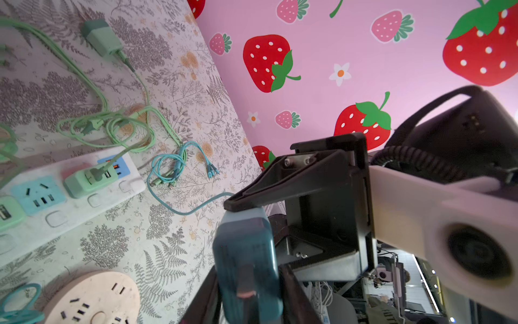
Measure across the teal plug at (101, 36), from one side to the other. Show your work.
True size: about 4.4 cm
Edge pixels: (91, 45), (111, 29)
Size in pixels = sqrt((111 - 91)^2 + (45 - 29)^2) = 26 px
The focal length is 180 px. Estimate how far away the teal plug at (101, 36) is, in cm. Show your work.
Distance from the camera = focal length * true size / size in pixels = 180 * 4.4 / 26 = 30.5 cm
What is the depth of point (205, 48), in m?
0.624
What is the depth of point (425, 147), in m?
0.146
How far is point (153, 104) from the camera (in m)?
0.400
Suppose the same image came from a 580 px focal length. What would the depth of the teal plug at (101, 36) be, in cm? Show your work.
Distance from the camera = focal length * true size / size in pixels = 580 * 4.4 / 26 = 98.2 cm
